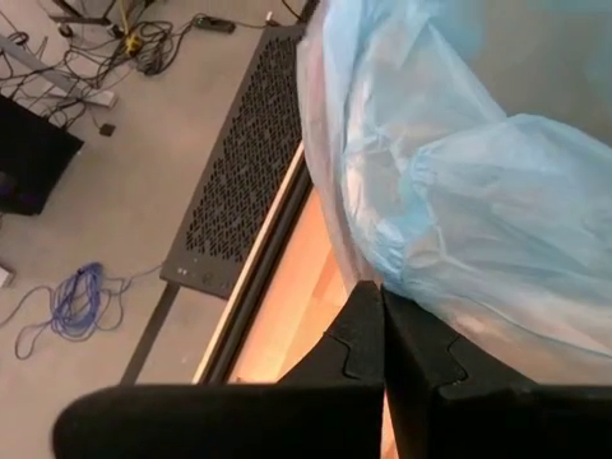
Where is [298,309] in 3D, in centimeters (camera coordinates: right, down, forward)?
(-0.6, 8.1, 42.1)

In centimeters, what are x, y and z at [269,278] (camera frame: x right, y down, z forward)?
(-3.8, 5.3, 45.1)

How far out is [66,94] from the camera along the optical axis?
2303mm

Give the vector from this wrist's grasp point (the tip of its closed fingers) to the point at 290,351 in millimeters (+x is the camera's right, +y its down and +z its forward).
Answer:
(-36, 100, 301)

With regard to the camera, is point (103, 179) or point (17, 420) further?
point (103, 179)

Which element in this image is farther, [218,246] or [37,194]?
[37,194]

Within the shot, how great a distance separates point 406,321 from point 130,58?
8.659 ft

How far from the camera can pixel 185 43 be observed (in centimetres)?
218.1

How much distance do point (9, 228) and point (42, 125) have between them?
1.972 feet

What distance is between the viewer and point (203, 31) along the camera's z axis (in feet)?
7.067

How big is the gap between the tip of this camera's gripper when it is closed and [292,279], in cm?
33.3

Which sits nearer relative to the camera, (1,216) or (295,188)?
(295,188)

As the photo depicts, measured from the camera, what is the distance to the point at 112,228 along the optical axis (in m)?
1.891

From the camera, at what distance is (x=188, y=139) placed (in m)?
1.887

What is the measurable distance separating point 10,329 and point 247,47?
1.656 m

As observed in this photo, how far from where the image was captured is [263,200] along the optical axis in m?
0.757

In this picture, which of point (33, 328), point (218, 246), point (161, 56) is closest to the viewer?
point (218, 246)

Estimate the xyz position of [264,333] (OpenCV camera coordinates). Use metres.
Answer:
(-0.042, 0.107, 0.430)

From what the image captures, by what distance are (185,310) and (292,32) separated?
3.410 ft

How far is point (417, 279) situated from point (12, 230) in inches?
104.27

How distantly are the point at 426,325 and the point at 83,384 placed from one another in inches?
73.21

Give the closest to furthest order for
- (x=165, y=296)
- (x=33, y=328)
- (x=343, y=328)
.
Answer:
1. (x=343, y=328)
2. (x=165, y=296)
3. (x=33, y=328)

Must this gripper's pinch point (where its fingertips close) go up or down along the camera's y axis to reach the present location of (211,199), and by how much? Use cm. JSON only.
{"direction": "up", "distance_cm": 7.8}

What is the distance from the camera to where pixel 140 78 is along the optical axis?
2.242 meters

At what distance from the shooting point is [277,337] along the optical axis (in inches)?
16.58

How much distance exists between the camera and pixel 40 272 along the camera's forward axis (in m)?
2.011

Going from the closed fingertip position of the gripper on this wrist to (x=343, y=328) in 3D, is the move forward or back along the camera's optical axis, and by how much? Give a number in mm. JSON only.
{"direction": "back", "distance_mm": 31}
